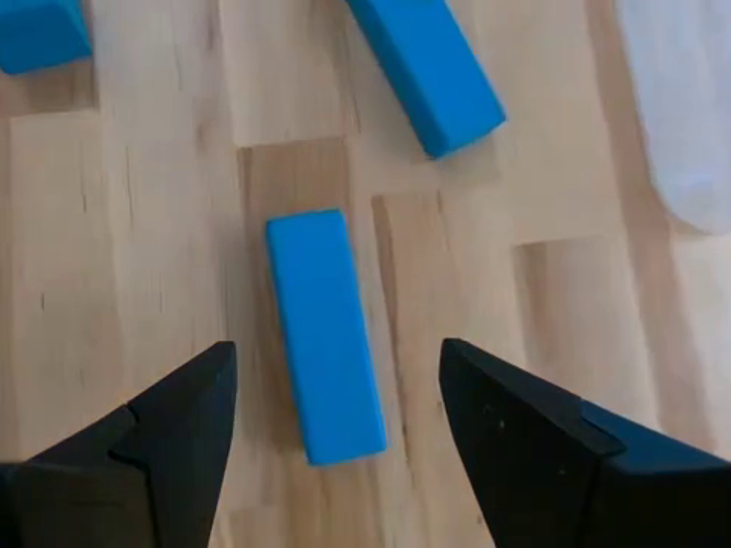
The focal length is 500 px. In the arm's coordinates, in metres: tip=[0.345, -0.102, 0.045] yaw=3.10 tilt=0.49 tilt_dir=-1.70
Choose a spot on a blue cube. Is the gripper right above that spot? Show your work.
Blue cube: pixel (25, 31)
Spot straight below the gripper: (326, 354)
Offset right in the picture ≈ -0.092 m
Offset up in the picture ≈ 0.095 m
Picture right, in the arm's axes = (cos(yaw), sin(yaw)) = (cos(3.10), sin(3.10)) = (-0.999, 0.042)
Picture up, in the arm's axes = (-sin(yaw), cos(yaw)) = (-0.042, -0.999)
Move = offset right · picture right + offset up · picture up = -0.092 · (-0.999, 0.042) + 0.095 · (-0.042, -0.999) = (0.088, -0.099) m
Goal = tip + move = (0.345, -0.102) + (0.088, -0.099) = (0.433, -0.201) m
Distance to move = √(0.088² + (-0.099)²) = 0.132 m
Lined up (within 0.02 m)? 0.132 ≥ 0.02, so no
